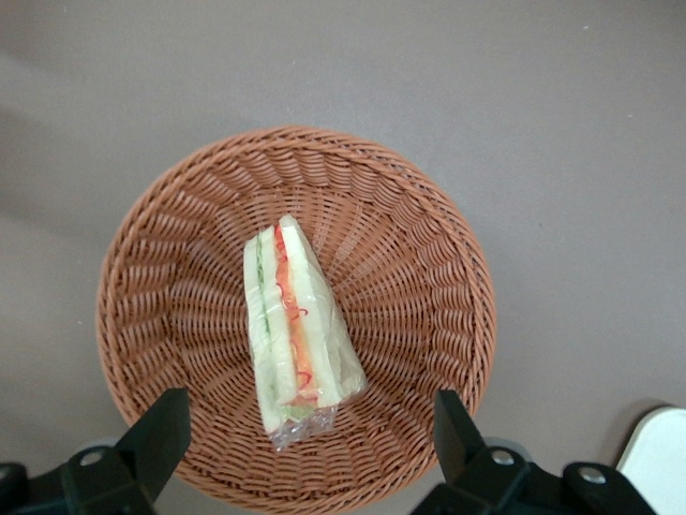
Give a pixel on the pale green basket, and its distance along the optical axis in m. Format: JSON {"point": null, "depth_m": null}
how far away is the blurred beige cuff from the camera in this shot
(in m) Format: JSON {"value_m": null}
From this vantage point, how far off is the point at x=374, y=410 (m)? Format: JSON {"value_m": 0.353}
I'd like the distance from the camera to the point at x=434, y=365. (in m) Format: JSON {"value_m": 0.342}
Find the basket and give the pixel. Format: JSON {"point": [429, 268]}
